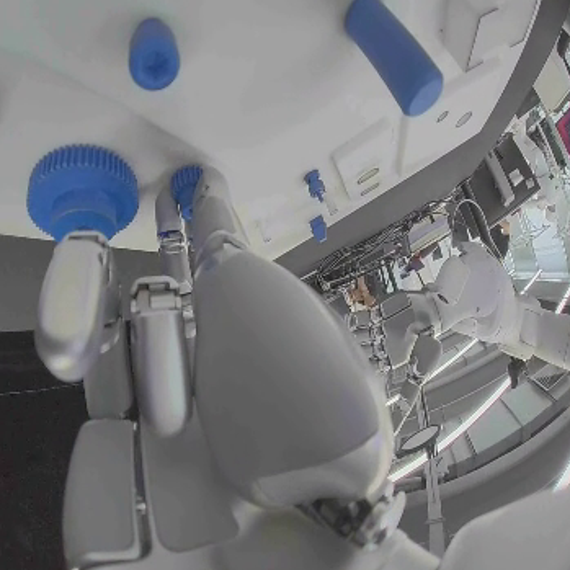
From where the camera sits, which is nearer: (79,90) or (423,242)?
(79,90)

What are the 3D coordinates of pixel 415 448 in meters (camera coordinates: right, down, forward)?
(0.491, 0.487, 0.676)

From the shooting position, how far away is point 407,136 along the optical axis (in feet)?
0.525

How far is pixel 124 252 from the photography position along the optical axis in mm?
149

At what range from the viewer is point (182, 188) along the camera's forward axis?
104 mm

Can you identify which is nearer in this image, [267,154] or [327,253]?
[267,154]

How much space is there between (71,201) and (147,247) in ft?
0.319

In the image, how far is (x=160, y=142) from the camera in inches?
3.21

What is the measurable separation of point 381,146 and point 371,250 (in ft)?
1.799

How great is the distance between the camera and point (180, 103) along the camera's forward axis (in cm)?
6.4

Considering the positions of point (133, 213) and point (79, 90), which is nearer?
point (79, 90)

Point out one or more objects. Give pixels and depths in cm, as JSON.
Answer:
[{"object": "blue gear", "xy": [84, 187], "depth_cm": 6.8}]

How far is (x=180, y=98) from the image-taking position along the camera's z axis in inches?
2.45

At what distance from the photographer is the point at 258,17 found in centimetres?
4.5

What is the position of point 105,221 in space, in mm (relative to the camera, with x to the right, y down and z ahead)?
(-87, -23, 82)

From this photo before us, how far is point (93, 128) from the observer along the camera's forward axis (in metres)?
0.056

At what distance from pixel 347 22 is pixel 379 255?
716mm
